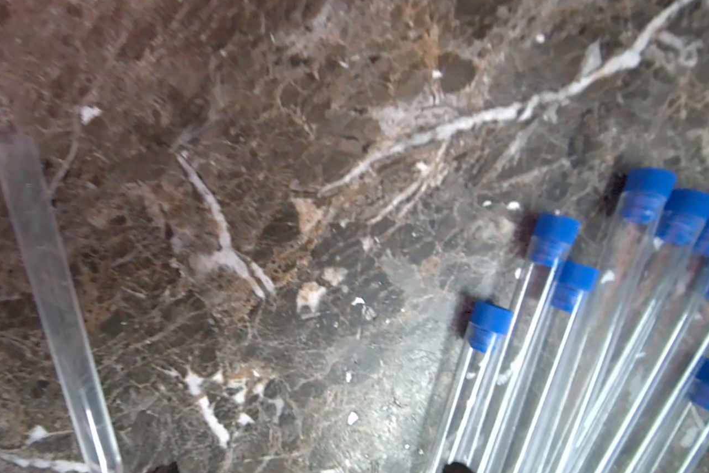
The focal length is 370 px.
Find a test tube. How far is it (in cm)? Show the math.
Location: (18, 162)
Edge pixels: (40, 317), (79, 306)
Apparent size = √((79 - 40)² + (317 - 306)²) = 41 px
Physical size ≈ 1.8 cm
Distance from the camera = focal length · physical size / apparent size = 370 · 1.8 / 41 = 16.2 cm
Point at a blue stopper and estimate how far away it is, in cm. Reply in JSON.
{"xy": [554, 228], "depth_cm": 15.8}
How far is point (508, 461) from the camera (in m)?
0.183
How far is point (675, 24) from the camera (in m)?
0.160
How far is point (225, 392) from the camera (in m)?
0.176
